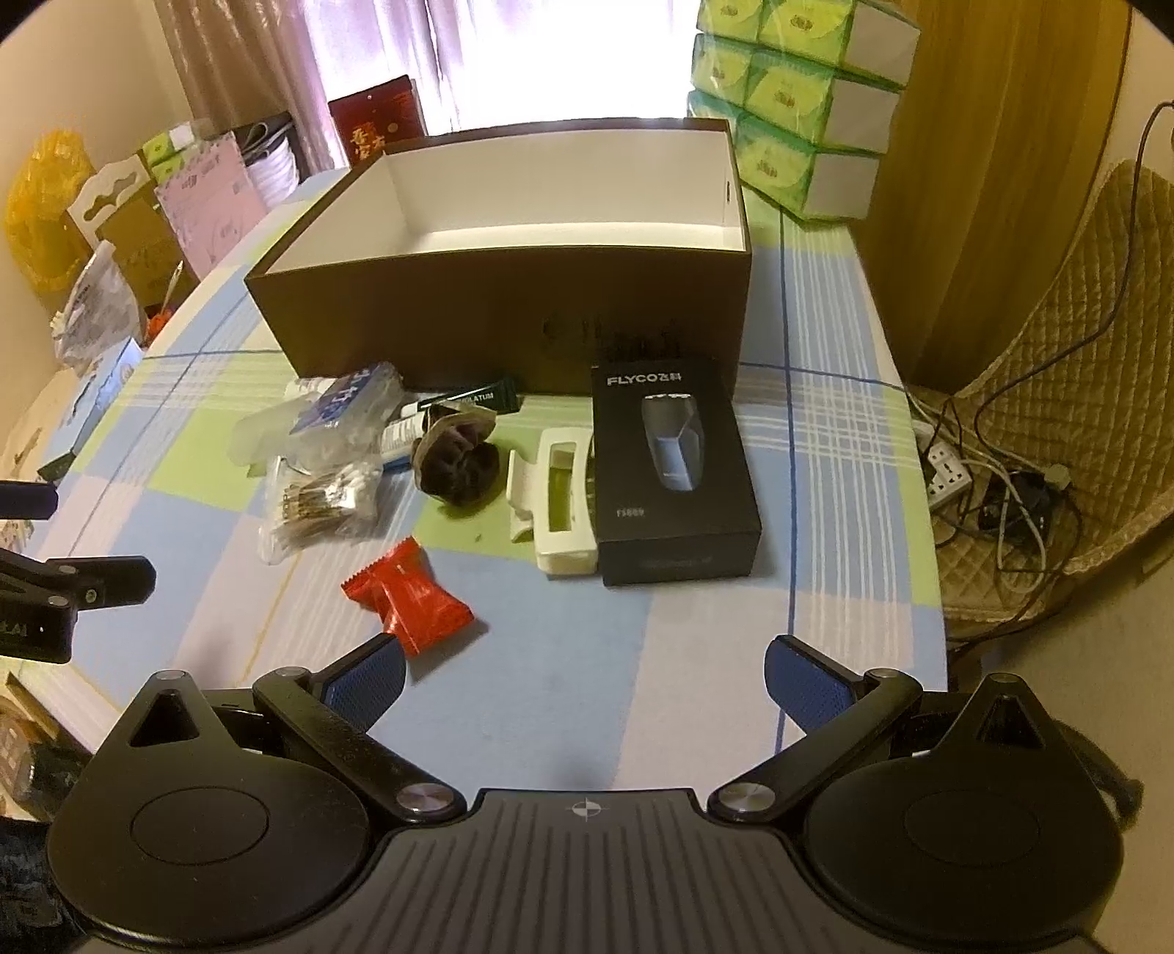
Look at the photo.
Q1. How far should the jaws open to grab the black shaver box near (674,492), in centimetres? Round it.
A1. 8 cm

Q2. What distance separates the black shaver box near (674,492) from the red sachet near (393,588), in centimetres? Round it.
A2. 15 cm

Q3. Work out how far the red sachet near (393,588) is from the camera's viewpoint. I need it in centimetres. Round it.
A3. 27 cm

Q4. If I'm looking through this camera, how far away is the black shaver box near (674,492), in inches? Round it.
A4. 10 in

